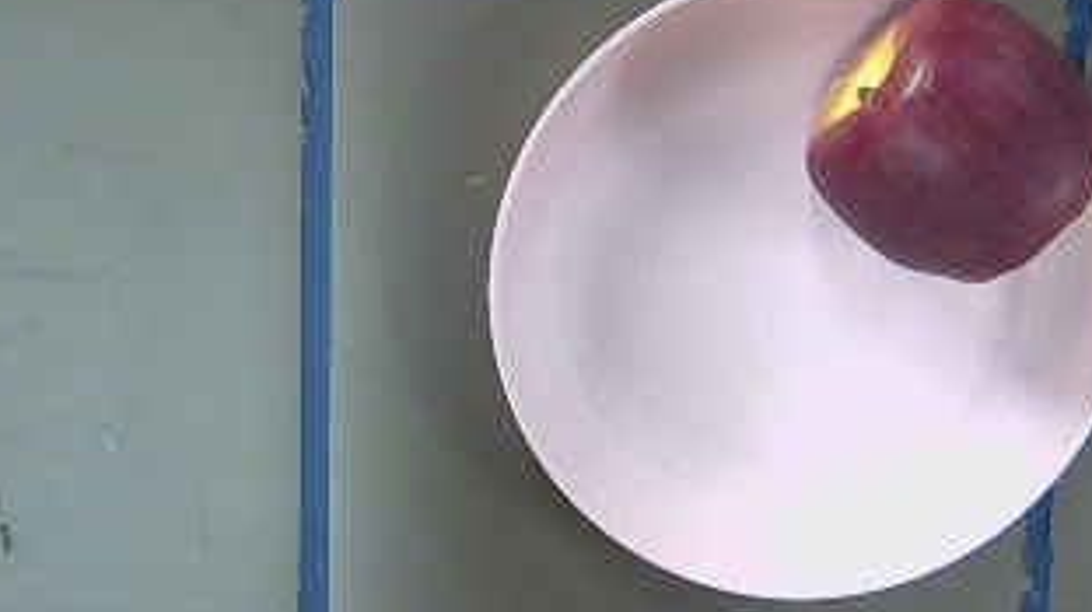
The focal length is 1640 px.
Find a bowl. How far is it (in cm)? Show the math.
Position in the image: (785, 414)
Edge pixels: (582, 64), (1023, 514)
Size in pixels = √((1023 − 582)² + (514 − 64)²) = 630 px
Real size ≈ 19.6 cm
Depth = focal length × real size / size in pixels = 1640 × 19.6 / 630 = 51.0 cm
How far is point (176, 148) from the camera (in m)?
0.518
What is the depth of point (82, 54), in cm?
51.3
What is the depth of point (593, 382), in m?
0.522
